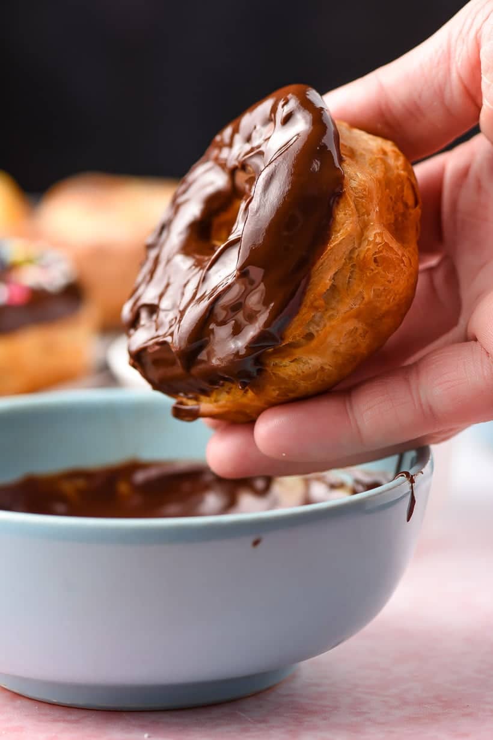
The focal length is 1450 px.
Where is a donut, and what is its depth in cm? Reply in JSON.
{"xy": [274, 263], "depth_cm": 32.8}
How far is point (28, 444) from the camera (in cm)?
41.6
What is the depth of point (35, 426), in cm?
41.7
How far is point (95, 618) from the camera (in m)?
0.32
